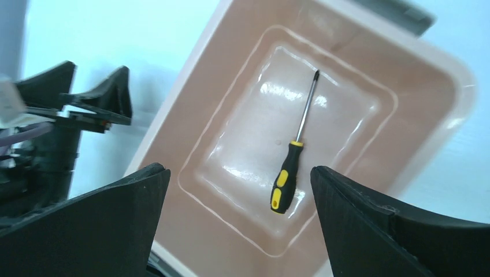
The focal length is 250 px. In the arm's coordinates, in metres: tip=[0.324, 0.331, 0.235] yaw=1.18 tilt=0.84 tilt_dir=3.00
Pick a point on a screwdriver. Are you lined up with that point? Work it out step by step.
Screwdriver: at (285, 183)
Spot straight below the gripper: (279, 141)
Error right in the picture ≈ 0.012 m
Error up in the picture ≈ -0.052 m
Picture right, in the arm's axes = (cos(yaw), sin(yaw)) = (cos(1.18), sin(1.18)) = (0.381, 0.925)
Picture up, in the arm's axes = (-sin(yaw), cos(yaw)) = (-0.925, 0.381)
Move = error right * picture right + error up * picture up = 0.012 * (0.381, 0.925) + (-0.052) * (-0.925, 0.381) = (0.053, -0.009) m
New position = tip + move = (0.324, 0.331) + (0.053, -0.009) = (0.377, 0.322) m
Length of the move = sqrt(0.053^2 + (-0.009)^2) = 0.054 m
Lined up (within 0.02 m)? 0.054 >= 0.02, so no
